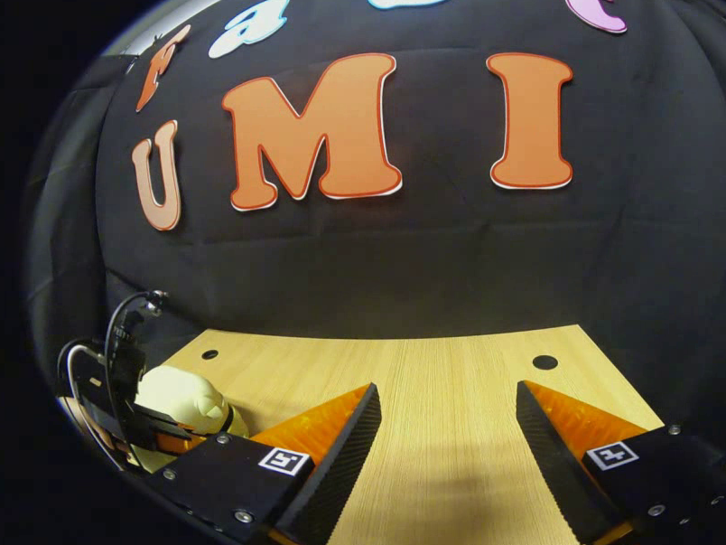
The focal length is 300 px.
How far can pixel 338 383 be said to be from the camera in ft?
1.88

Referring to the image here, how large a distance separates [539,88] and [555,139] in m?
0.12

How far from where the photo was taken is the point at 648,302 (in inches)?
16.63

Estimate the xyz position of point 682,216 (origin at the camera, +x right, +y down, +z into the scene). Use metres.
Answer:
(0.640, -0.132, 0.310)

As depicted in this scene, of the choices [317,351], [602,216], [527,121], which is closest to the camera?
[527,121]

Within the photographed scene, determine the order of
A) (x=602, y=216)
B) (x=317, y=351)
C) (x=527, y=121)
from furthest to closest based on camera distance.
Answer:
(x=317, y=351) > (x=602, y=216) > (x=527, y=121)

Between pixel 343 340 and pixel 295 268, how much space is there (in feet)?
0.80

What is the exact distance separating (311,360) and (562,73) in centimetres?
87.5

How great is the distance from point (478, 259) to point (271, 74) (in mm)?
601

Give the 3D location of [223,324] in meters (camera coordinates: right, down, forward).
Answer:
(-0.434, 0.176, 0.802)

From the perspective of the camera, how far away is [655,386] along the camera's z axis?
0.42 metres

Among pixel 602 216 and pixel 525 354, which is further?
pixel 525 354

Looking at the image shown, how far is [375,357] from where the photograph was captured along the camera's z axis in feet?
2.11

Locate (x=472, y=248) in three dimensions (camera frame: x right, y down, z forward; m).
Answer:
(0.209, -0.053, 0.529)

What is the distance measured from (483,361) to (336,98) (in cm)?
64.7

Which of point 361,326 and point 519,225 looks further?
point 361,326

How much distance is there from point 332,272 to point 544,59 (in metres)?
0.65

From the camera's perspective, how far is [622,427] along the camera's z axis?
63 mm

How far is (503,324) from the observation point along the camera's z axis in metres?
0.61

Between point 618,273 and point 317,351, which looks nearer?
point 618,273

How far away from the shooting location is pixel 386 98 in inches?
16.46

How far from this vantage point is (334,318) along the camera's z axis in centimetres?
69.3

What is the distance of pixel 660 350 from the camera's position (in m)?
0.40
